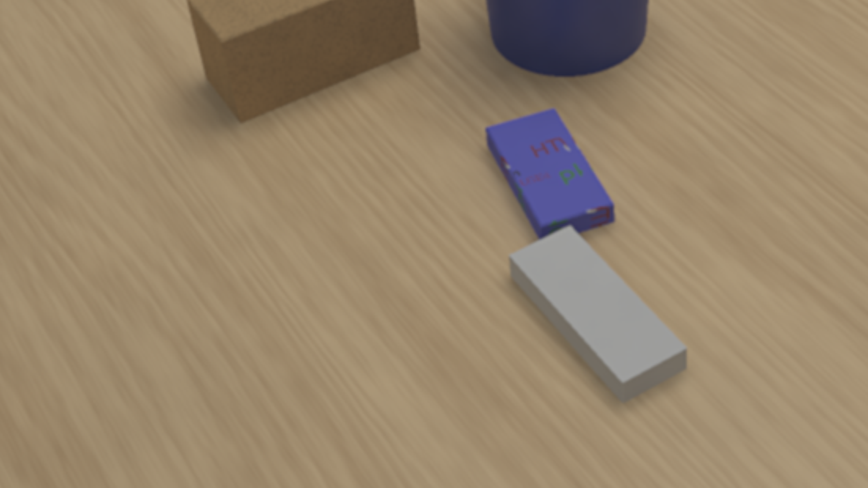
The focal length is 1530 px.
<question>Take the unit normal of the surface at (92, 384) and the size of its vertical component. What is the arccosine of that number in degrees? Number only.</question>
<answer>0</answer>
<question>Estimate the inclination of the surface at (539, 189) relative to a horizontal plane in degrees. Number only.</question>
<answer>0</answer>
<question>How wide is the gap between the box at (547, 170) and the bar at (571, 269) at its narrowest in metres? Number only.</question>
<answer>0.005</answer>
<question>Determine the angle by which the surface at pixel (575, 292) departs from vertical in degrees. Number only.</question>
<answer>90</answer>
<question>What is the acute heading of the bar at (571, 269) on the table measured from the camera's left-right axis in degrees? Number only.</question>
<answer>60</answer>
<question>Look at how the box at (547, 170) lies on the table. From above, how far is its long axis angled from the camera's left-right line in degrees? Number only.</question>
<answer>72</answer>
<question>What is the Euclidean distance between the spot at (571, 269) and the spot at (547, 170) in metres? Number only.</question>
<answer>0.059</answer>
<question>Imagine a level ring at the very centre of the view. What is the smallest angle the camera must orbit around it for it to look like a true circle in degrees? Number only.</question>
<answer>45</answer>
